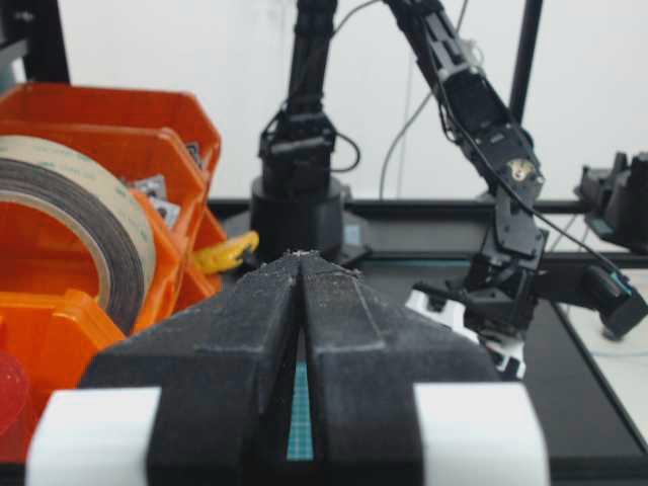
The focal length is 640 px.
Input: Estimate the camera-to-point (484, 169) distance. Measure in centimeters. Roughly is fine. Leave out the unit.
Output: 59
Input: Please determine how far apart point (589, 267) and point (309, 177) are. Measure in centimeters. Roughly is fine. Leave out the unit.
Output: 32
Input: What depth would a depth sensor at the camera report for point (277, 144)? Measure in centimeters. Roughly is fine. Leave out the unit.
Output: 71
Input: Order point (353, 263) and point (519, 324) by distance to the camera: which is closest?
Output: point (519, 324)
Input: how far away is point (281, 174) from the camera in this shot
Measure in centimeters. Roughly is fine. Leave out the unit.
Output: 73
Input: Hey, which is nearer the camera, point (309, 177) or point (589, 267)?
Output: point (589, 267)
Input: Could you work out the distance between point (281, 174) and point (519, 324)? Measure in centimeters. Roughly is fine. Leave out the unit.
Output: 32
